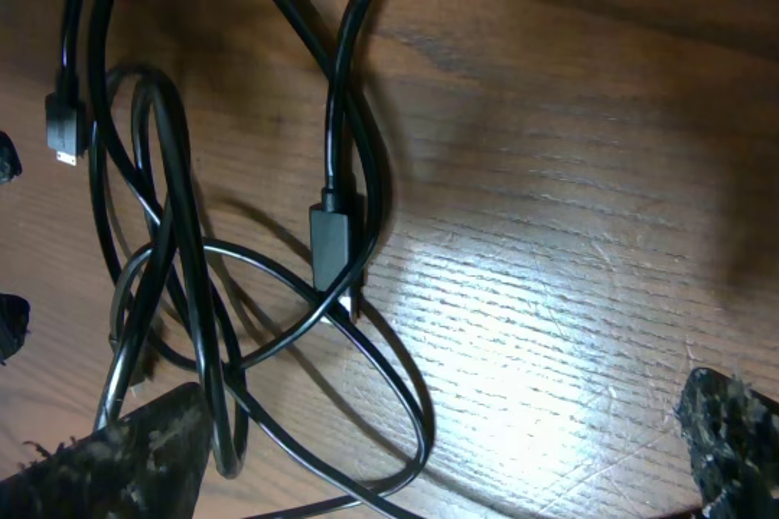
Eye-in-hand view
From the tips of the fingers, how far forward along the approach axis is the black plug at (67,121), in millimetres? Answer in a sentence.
The approach depth from the fingertips to the black plug at (67,121) is about 94 millimetres.
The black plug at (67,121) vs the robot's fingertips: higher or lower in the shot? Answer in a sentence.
In the shot, the black plug at (67,121) appears higher than the robot's fingertips.
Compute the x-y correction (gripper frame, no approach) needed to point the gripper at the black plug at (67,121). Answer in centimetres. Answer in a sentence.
To center the black plug at (67,121) on the tool axis, the gripper moves 12.8 centimetres to the left and 4.7 centimetres up.
